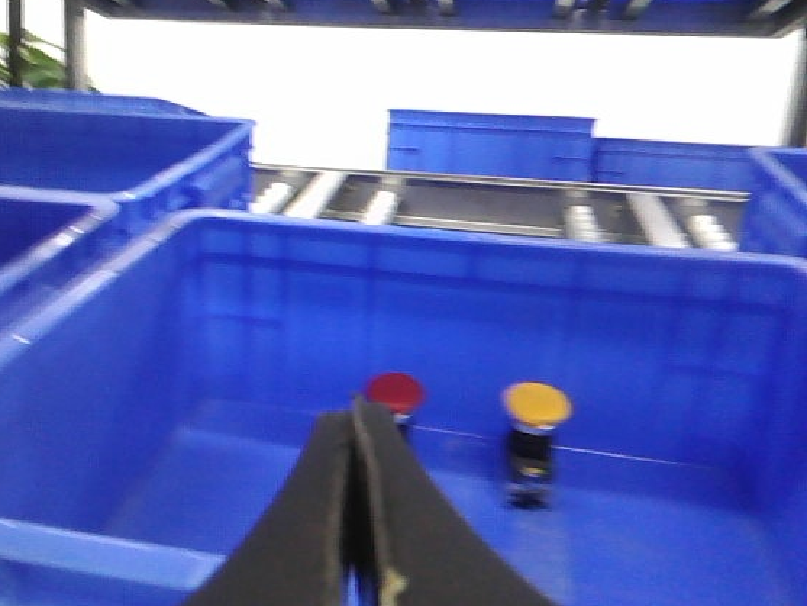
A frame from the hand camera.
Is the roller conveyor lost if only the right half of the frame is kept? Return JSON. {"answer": "no"}
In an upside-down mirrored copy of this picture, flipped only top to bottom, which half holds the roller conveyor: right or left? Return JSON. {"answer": "right"}
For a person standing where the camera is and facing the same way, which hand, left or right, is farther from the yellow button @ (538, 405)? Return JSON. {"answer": "left"}
